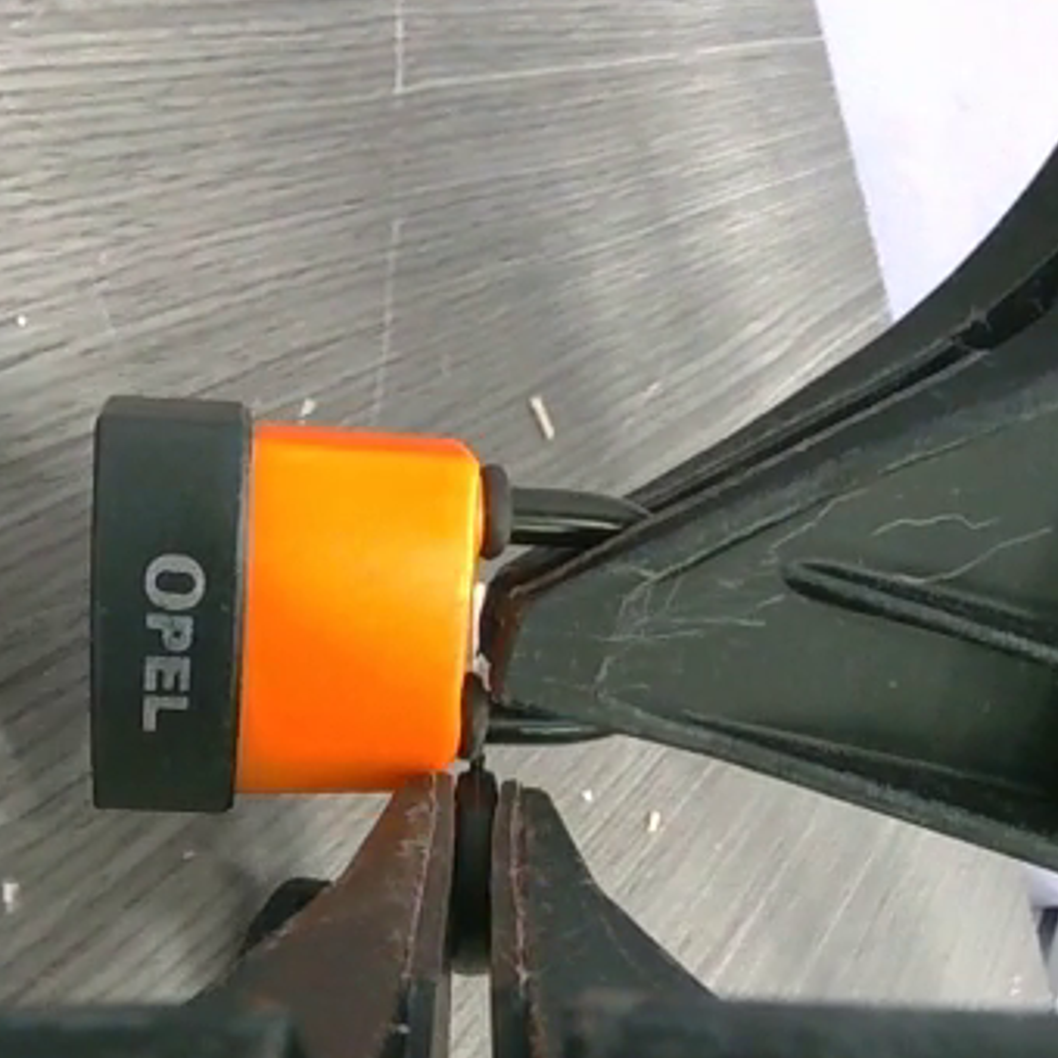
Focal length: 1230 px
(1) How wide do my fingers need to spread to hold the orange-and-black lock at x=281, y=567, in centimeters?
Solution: 4.0 cm
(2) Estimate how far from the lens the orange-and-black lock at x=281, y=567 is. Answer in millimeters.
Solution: 130 mm
